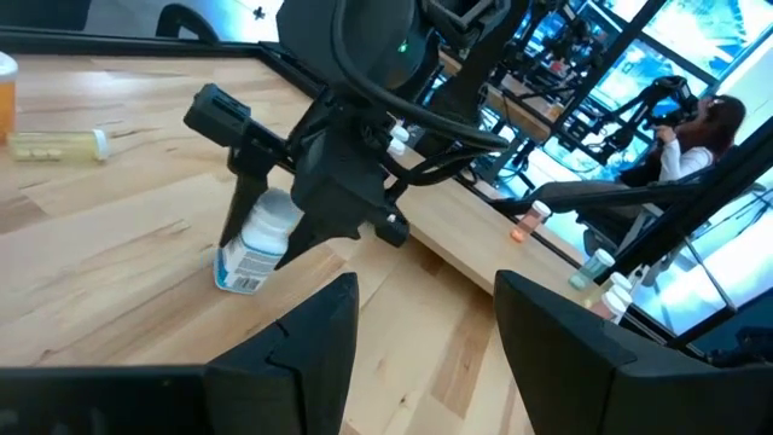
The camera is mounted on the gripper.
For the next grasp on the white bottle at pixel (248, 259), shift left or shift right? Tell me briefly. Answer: Left, judging by the image.
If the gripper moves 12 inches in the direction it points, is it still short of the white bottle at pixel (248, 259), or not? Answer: No
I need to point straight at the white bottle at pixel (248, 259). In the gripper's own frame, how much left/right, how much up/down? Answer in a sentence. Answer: The gripper should go 4.6 inches to the left and 2.8 inches down.
